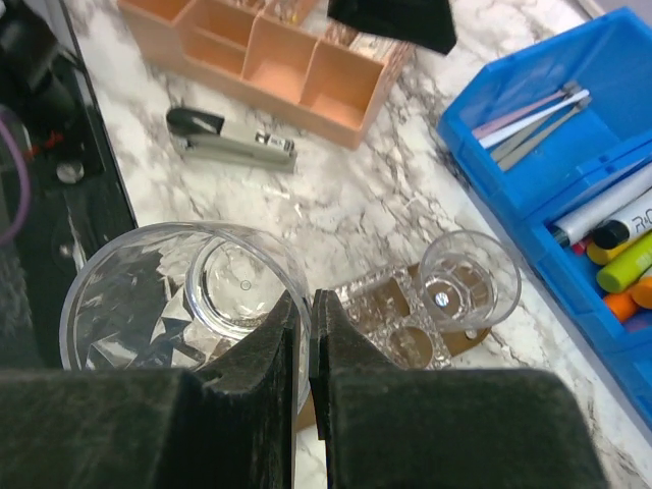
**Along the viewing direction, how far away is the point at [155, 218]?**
46.3 centimeters

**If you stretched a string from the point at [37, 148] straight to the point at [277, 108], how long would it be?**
29.8 centimeters

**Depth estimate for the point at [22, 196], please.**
46.1 centimeters

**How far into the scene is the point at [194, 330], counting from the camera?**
18.1 centimeters

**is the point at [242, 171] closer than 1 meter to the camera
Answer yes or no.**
yes

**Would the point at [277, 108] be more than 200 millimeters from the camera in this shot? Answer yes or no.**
yes

